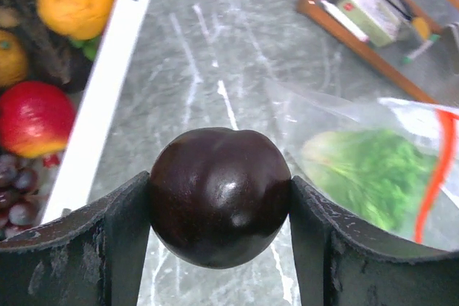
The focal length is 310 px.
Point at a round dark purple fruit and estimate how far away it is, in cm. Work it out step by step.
Pixel: (219, 187)
Opposite edges: (216, 268), (221, 128)
Apparent size = √((221 − 216)² + (268 − 128)²) = 140 px
True size ≈ 5.6 cm
Distance = focal length × true size ÷ apparent size = 310 × 5.6 ÷ 140 = 12.4 cm
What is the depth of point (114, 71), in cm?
24.0
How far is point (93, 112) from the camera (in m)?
0.23
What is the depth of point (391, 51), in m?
0.58
